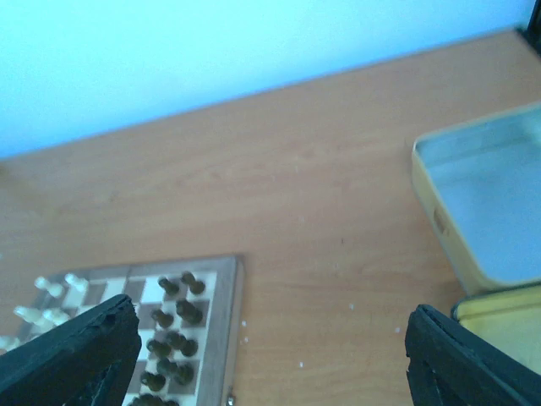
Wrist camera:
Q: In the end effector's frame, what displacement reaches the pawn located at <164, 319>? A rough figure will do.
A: 115 mm to the left, 196 mm down, 177 mm forward
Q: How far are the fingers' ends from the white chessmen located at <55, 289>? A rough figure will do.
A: approx. 436 mm
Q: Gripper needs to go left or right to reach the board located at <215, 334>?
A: left
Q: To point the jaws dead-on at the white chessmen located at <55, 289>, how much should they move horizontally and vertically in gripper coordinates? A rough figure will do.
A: 282 mm to the left, 223 mm down
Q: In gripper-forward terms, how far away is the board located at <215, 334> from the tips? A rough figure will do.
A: approx. 163 mm
